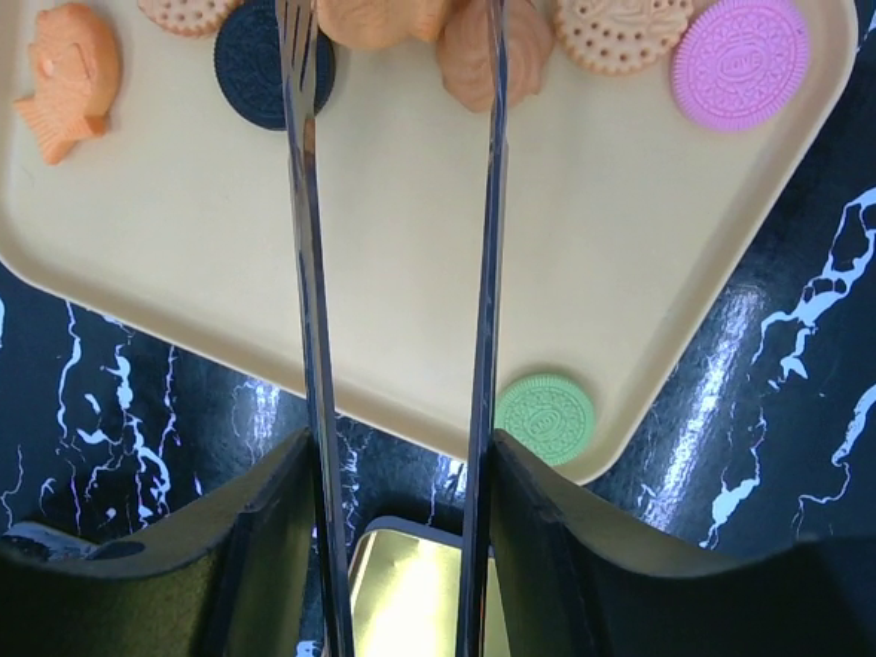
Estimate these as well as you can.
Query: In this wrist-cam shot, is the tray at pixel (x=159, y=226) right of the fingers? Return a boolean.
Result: False
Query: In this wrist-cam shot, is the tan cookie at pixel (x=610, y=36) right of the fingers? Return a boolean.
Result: True
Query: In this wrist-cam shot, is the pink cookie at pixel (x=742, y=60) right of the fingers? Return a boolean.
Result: True
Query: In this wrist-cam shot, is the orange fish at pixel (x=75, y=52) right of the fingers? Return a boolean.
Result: False
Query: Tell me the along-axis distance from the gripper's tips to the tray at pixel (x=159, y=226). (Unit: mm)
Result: 132 millimetres.
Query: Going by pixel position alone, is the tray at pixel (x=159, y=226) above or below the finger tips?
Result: In the photo, the tray at pixel (x=159, y=226) is above the finger tips.
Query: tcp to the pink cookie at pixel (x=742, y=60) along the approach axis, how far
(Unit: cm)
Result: The pink cookie at pixel (x=742, y=60) is 12.8 centimetres ahead.
